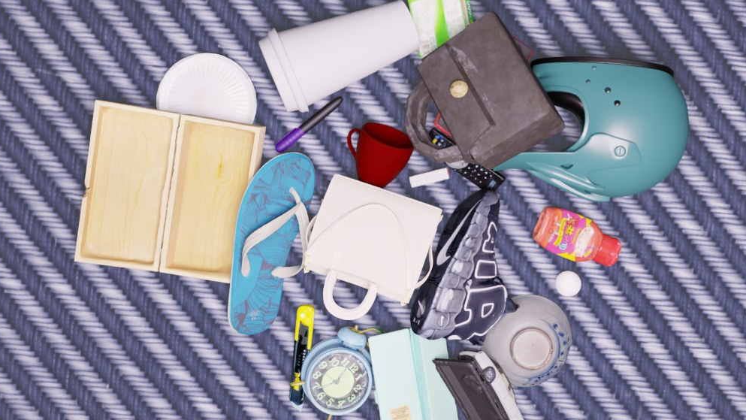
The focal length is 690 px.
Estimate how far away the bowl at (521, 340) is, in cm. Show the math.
Opposite edges: (558, 305), (507, 378)
True size across the view ~ 14.1 cm
Apparent size = sqrt((558 - 507)**2 + (378 - 305)**2) = 89 px
Depth = focal length * true size / apparent size = 690 * 14.1 / 89 = 109.3 cm
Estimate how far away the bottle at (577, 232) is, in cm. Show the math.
Opposite edges: (536, 222), (619, 255)
True size across the view ~ 14.1 cm
Apparent size = sqrt((619 - 536)**2 + (255 - 222)**2) = 89 px
Depth = focal length * true size / apparent size = 690 * 14.1 / 89 = 109.3 cm
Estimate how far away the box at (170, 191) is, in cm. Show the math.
Opposite edges: (89, 139), (260, 165)
True size across the view ~ 26.4 cm
Apparent size = sqrt((260 - 89)**2 + (165 - 139)**2) = 173 px
Depth = focal length * true size / apparent size = 690 * 26.4 / 173 = 105.3 cm
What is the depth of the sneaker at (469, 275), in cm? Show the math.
Opposite edges: (493, 189), (428, 339)
True size across the view ~ 25.1 cm
Apparent size = sqrt((493 - 428)**2 + (339 - 189)**2) = 163 px
Depth = focal length * true size / apparent size = 690 * 25.1 / 163 = 106.3 cm
